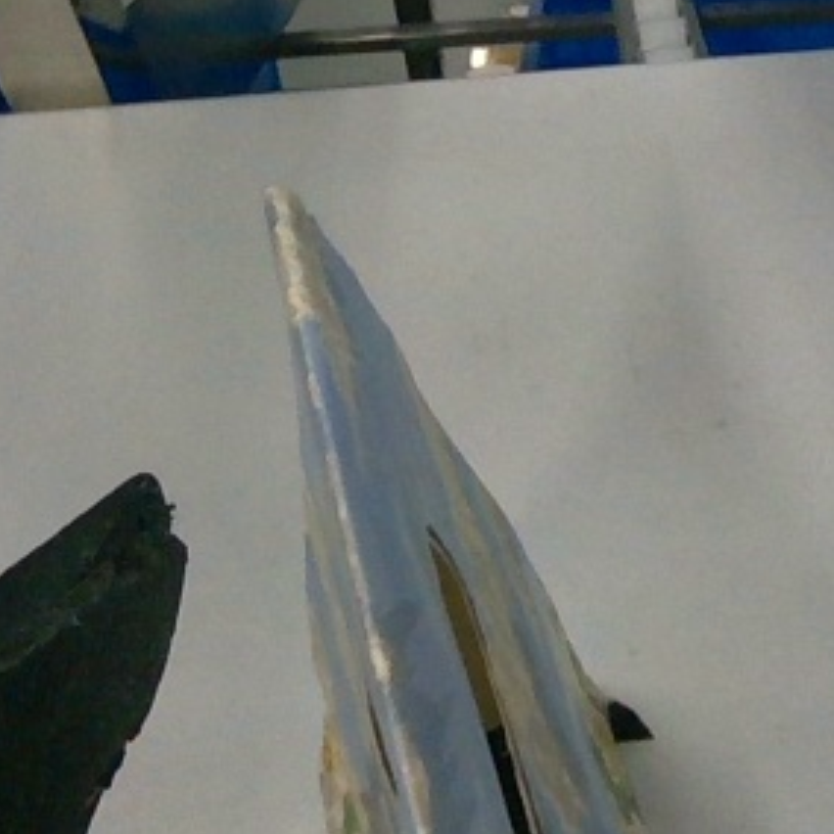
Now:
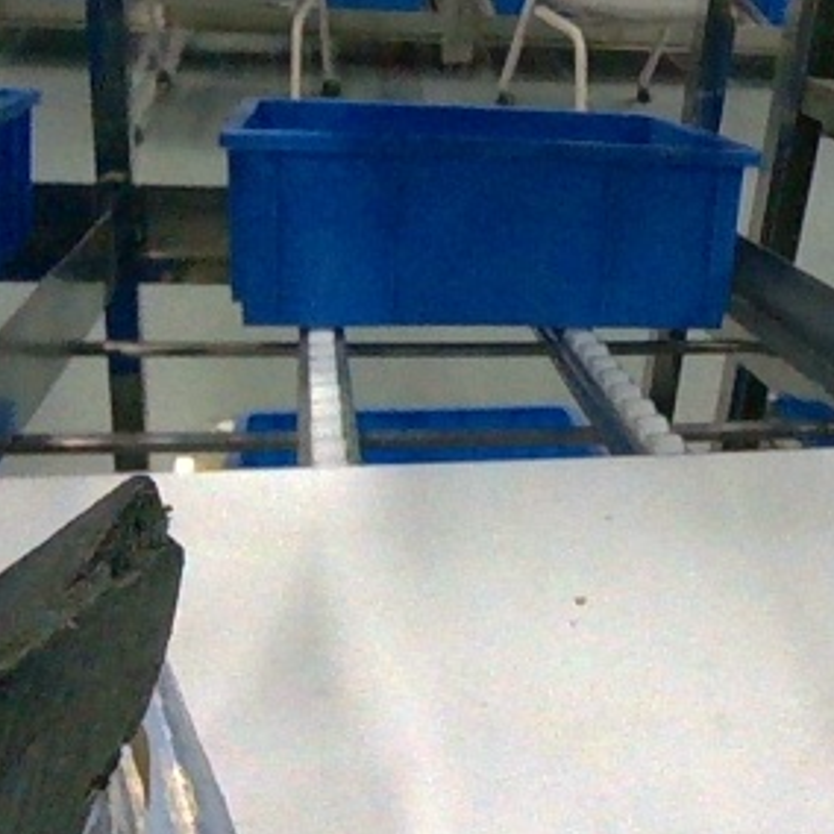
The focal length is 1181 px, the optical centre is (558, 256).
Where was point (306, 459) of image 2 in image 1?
[634, 50]
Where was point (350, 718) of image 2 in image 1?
[766, 468]
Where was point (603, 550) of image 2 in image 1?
out of view
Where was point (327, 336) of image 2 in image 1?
out of view
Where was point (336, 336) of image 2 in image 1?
out of view
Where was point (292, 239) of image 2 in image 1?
out of view
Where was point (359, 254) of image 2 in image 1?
out of view
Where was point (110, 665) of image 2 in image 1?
on the gripper
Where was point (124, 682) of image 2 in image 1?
on the gripper
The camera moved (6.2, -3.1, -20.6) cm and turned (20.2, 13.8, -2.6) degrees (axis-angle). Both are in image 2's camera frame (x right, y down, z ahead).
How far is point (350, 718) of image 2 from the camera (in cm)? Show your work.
Same point in image 1: (766, 468)
Lens distortion: small
Corrected for the turn = (766, 468) rotated by (-20.2, -13.8, 2.6) degrees = (464, 948)
Shift in y = 948 - 718 = 230 px
Pixels from centre = 948 - 256 = 692 px
Depth = (focal length * move down - pixels from centre * move ahead) / shift = (1181 * (-3.1) - 692 * (-20.6)) / 230 = (-3661.1 - (-14255.2)) / 230 = 10594.1 / 230 = 46.1 cm
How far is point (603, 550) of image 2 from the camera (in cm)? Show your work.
Same point in image 1: out of view, so can't triangulate
Estimated depth ≈ 57.5 cm
